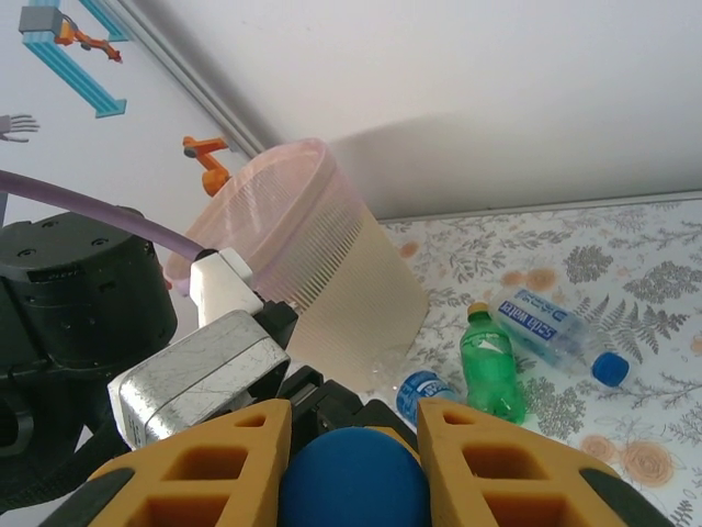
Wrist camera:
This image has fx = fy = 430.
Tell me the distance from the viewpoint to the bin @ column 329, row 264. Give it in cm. 51.8
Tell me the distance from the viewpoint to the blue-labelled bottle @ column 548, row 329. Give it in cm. 47.1
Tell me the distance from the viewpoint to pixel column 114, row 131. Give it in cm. 73.3
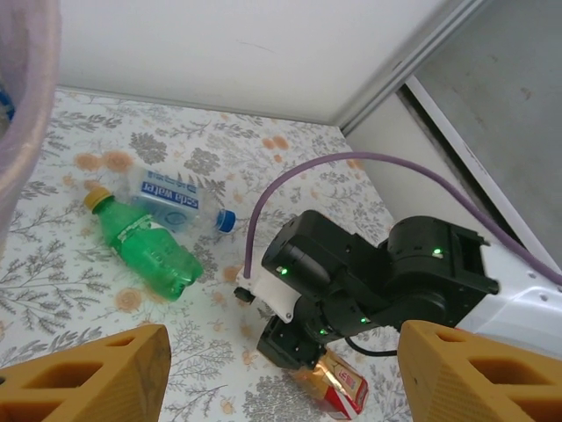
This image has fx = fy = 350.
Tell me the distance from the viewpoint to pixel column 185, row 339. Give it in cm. 41.6
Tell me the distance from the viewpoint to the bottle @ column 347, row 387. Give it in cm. 43.0
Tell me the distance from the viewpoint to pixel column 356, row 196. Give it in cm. 82.0
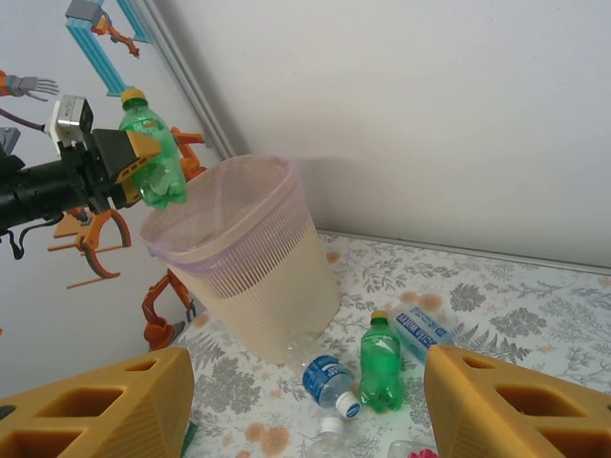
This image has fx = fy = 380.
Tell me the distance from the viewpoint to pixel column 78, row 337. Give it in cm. 75.8
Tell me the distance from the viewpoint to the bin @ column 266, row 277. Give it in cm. 57.1
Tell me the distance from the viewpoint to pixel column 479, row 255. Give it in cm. 70.2
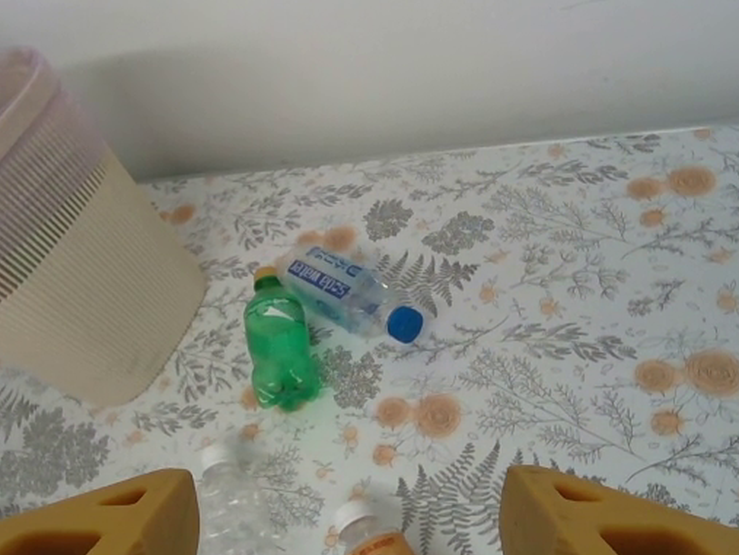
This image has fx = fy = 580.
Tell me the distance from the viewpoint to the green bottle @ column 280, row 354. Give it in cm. 52.4
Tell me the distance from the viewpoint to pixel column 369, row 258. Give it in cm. 63.0
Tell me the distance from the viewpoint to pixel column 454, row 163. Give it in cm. 67.6
